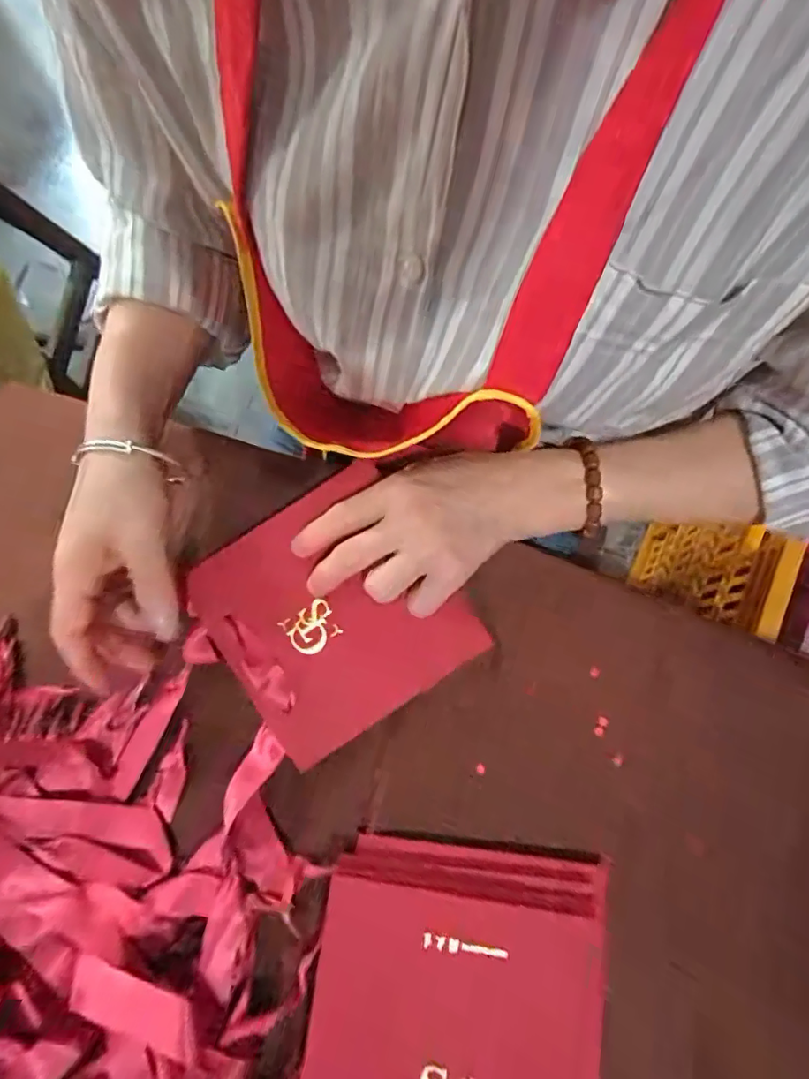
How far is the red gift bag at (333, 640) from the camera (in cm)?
30.9
